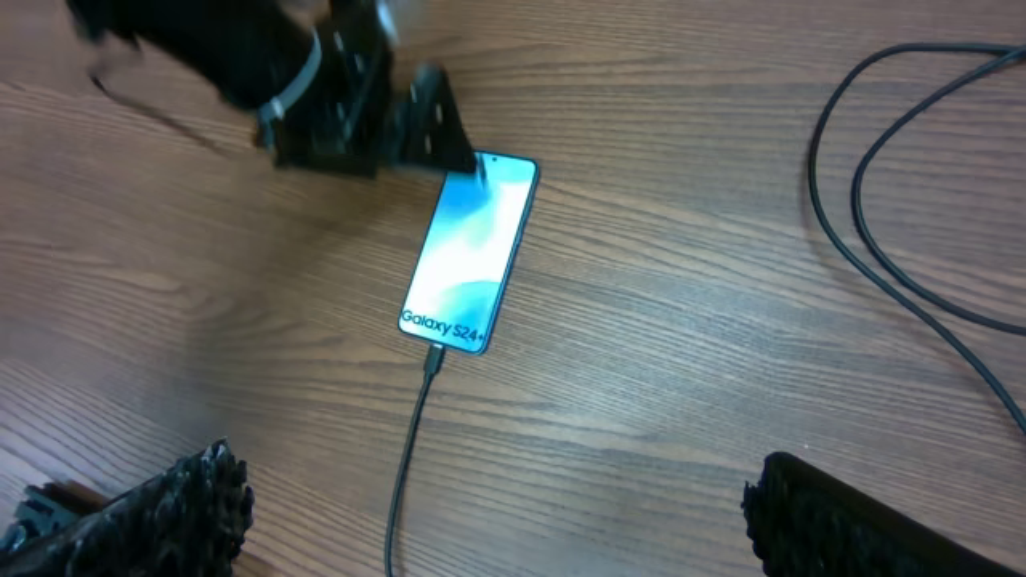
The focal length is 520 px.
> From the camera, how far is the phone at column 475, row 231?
Around 41.1 centimeters.
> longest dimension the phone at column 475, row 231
close to 15.8 centimeters
